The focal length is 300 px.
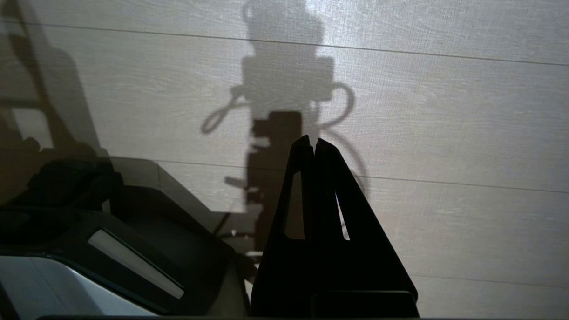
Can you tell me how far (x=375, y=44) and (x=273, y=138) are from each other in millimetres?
202

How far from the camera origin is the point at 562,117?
0.44 metres

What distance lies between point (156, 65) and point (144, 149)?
13.7 cm

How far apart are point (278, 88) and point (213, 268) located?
0.29 m

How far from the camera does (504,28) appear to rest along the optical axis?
40.0 centimetres

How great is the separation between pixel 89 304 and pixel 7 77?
0.39 meters

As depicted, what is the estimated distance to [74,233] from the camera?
297 millimetres

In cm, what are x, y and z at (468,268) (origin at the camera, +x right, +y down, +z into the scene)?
(34.6, 20.5, 55.4)

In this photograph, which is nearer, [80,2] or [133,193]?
[80,2]

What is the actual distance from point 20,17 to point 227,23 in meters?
0.29

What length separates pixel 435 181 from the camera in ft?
1.61

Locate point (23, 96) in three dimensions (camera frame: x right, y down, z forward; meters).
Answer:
(-0.403, -0.098, 0.465)

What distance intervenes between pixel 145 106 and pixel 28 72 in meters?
0.18

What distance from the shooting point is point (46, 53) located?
0.44 m

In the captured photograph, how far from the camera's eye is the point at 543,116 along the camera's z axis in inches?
17.42

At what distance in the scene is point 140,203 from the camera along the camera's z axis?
52.6 centimetres

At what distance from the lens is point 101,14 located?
0.42m

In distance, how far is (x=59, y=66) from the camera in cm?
44.6

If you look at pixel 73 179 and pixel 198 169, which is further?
pixel 198 169

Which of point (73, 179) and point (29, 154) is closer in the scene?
point (73, 179)

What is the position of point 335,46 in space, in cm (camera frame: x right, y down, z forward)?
(7.2, -16.0, 41.9)
